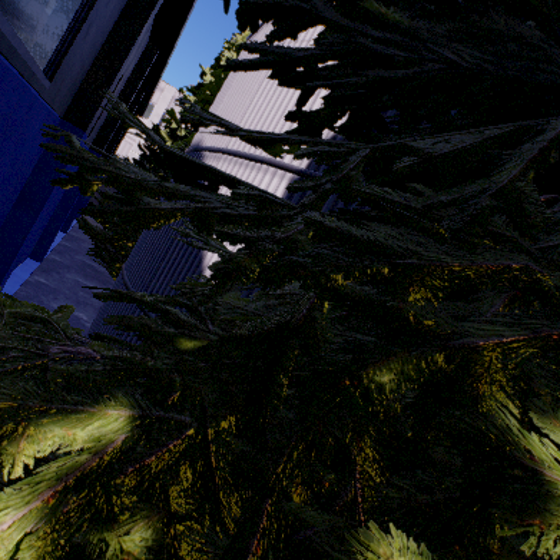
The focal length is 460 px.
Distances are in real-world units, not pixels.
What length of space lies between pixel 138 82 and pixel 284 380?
18917 mm

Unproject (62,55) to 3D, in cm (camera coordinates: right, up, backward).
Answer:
(-322, 334, -646)

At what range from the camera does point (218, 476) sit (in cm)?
194

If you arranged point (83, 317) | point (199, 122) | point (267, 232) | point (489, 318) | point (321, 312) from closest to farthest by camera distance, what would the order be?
point (489, 318) → point (267, 232) → point (321, 312) → point (199, 122) → point (83, 317)

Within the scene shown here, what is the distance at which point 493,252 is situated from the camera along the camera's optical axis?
2.26m

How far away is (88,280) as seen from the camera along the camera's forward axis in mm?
20025

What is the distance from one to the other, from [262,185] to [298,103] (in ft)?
9.33

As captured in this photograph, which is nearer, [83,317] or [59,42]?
[59,42]

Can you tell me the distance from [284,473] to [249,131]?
3131 millimetres

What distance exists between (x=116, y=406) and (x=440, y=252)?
1590mm

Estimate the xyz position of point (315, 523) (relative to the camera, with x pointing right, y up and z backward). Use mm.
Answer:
(140, -964, -1914)

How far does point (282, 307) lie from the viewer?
3252mm

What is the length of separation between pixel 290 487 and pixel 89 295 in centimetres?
1747

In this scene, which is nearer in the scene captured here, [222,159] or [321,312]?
[321,312]

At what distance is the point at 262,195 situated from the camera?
2.49m

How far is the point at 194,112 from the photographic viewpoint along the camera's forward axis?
13.8ft

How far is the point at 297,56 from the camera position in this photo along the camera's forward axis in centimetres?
265

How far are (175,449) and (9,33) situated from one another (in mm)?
4198

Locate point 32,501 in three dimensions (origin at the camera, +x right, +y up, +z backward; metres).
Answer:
(-0.83, -0.73, -1.56)

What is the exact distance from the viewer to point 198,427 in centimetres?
207

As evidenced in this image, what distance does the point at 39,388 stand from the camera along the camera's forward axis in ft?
6.08

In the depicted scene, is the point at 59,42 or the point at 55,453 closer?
the point at 55,453

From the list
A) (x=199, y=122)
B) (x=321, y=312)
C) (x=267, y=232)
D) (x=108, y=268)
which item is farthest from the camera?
(x=108, y=268)
